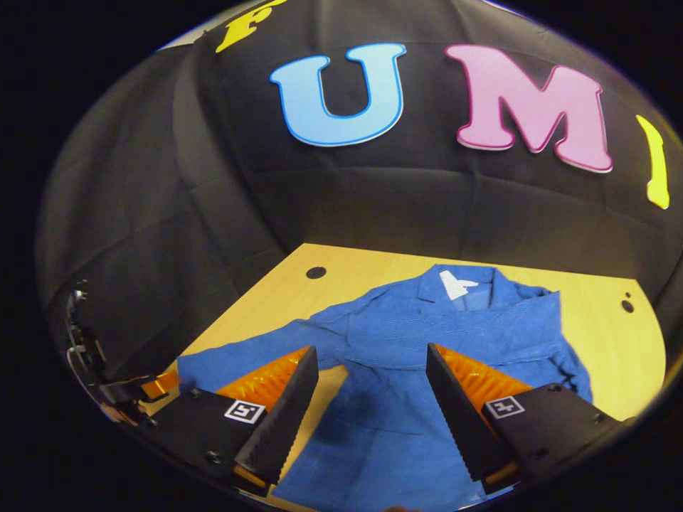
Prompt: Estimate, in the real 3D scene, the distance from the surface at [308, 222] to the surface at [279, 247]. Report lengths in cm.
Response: 14.5 centimetres

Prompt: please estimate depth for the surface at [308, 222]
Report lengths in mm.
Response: 644 millimetres

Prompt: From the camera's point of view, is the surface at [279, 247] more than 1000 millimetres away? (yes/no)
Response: no

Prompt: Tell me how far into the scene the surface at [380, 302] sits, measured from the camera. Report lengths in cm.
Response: 44.1 centimetres

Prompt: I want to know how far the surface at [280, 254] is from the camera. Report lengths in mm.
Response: 726 millimetres

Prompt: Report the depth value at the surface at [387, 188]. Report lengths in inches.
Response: 19.6 inches

